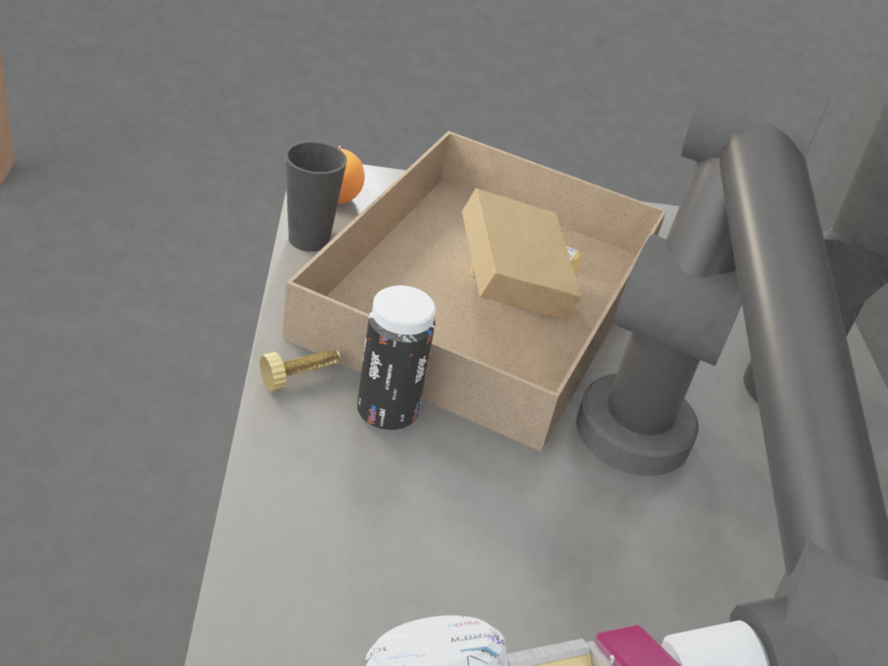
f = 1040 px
| the jar at (396,357) or the box at (519,255) in front | The jar. |
| straight-line distance the cup at (312,192) to the bolt at (280,370) | 9.7 inches. |
| estimated depth of the bolt at (280,370) | 40.1 inches. |
| depth of the point at (715,220) | 35.7 inches. |
| lens-to-point at (415,157) distance | 109.3 inches. |
| depth at the point at (541,292) | 43.0 inches. |
